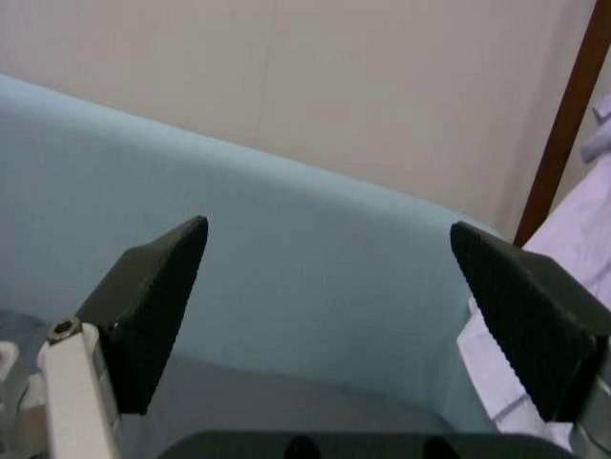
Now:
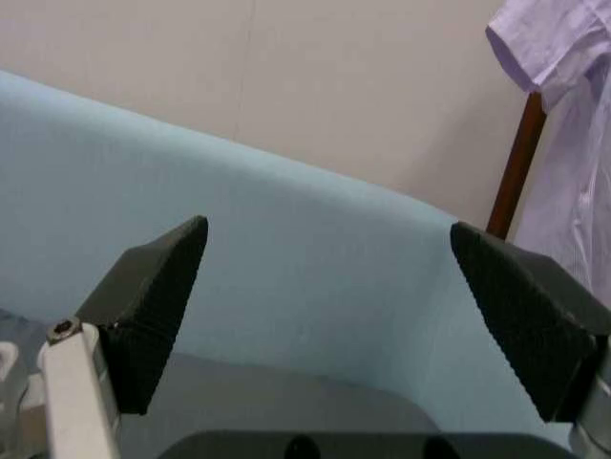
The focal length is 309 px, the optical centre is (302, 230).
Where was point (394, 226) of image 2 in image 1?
[429, 243]
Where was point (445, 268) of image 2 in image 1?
hidden
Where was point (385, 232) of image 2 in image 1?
[419, 249]
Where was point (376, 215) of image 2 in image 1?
[410, 232]
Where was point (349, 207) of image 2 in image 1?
[383, 224]
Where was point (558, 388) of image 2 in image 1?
on the gripper
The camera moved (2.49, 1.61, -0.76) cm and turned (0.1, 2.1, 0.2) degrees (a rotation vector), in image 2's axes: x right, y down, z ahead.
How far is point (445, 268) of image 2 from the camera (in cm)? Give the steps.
Same point in image 1: hidden, so can't triangulate
Estimated depth ≈ 41.5 cm
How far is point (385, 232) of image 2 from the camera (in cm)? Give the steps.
Same point in image 1: (419, 249)
Lens distortion: small
Corrected for the turn = (419, 249) rotated by (-0.1, -2.1, -0.2) degrees = (406, 249)
Disparity in x = 406 - 385 = 21 px
Pixels from centre = 406 - 302 = 104 px
Depth = (focal length × move right - pixels from centre × move ahead) / disparity = (309 × 2.49 - 104 × (-0.76)) / 21 = (769.41 - (-79.04)) / 21 = 848.45 / 21 = 40.4 cm
